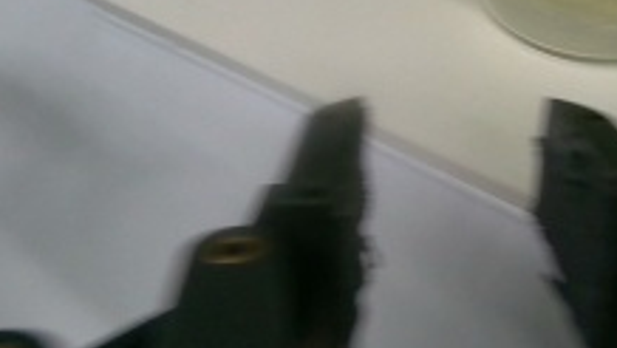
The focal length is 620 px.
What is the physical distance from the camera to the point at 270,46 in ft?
0.67

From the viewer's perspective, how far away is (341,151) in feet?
0.30

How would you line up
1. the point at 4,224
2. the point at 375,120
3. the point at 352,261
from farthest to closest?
the point at 4,224 > the point at 375,120 > the point at 352,261

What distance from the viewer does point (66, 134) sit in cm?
23.2

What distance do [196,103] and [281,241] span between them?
0.15 metres

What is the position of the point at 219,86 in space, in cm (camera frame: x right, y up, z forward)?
(-3.1, 3.1, 22.2)

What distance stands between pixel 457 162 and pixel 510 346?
0.156 feet

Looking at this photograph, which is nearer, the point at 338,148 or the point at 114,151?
the point at 338,148

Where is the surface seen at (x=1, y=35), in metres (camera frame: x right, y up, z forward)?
(-0.130, 0.060, 0.279)

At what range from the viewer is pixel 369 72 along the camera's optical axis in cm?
18.5

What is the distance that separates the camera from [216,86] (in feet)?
0.73

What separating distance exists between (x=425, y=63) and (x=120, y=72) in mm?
123

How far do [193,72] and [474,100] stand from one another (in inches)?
4.28

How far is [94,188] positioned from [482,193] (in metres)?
0.13

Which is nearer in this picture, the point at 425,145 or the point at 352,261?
the point at 352,261

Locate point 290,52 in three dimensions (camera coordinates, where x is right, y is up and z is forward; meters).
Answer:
(-0.005, 0.040, 0.201)

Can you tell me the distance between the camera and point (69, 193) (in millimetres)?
217

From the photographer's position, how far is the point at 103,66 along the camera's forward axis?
0.25 meters

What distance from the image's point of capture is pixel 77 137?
0.755 feet

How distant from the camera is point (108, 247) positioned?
0.20m

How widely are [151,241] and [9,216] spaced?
0.186 ft

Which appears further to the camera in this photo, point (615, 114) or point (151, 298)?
point (151, 298)

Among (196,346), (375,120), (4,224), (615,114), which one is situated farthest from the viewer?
(4,224)
